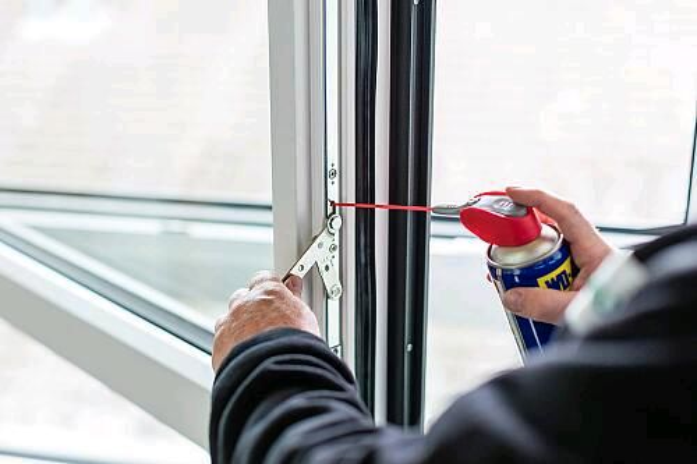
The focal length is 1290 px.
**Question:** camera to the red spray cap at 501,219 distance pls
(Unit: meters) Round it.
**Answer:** 1.08m.

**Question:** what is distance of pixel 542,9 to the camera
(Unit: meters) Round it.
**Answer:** Depth: 1.23m.

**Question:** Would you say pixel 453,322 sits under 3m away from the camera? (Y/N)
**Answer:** Y.

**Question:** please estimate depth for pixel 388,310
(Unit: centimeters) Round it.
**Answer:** 136cm.

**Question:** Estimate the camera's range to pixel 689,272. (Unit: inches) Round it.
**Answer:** That's 29in.

